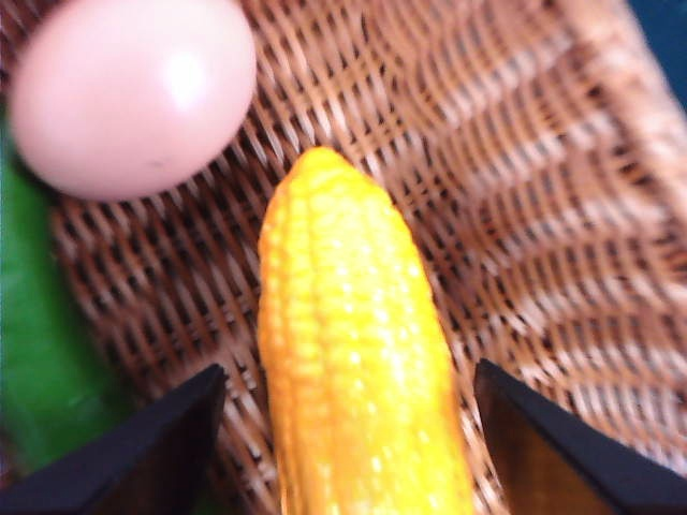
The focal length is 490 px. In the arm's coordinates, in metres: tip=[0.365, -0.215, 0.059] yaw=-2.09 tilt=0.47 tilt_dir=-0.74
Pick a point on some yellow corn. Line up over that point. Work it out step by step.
Yellow corn: pixel (354, 355)
Where the gripper would land: (355, 375)
Gap right in the picture ~ -0.003 m
Gap up in the picture ~ 0.007 m
Picture right, in the arm's axes = (cos(yaw), sin(yaw)) = (cos(-2.09), sin(-2.09)) = (-0.496, -0.868)
Picture up, in the arm's axes = (-sin(yaw), cos(yaw)) = (0.868, -0.496)
Move = gap right * picture right + gap up * picture up = -0.003 * (-0.496, -0.868) + 0.007 * (0.868, -0.496) = (0.008, -0.001) m
Goal = tip + move = (0.365, -0.215) + (0.008, -0.001) = (0.373, -0.216) m
Distance to move = sqrt(0.008**2 + (-0.001)**2) = 0.008 m
Already lined up (within 0.02 m)? 0.008 < 0.02, so yes
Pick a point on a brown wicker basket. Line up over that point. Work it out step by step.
Brown wicker basket: pixel (537, 193)
Where the gripper would land: (355, 375)
Gap right in the picture ~ 0.049 m
Gap up in the picture ~ 0.048 m
Picture right, in the arm's axes = (cos(yaw), sin(yaw)) = (cos(-2.09), sin(-2.09)) = (-0.496, -0.868)
Picture up, in the arm's axes = (-sin(yaw), cos(yaw)) = (0.868, -0.496)
Move = gap right * picture right + gap up * picture up = 0.049 * (-0.496, -0.868) + 0.048 * (0.868, -0.496) = (0.017, -0.066) m
Goal = tip + move = (0.365, -0.215) + (0.017, -0.066) = (0.382, -0.281) m
Distance to move = sqrt(0.017**2 + (-0.066)**2) = 0.068 m
Already lined up (within 0.02 m)? 0.068 >= 0.02, so no
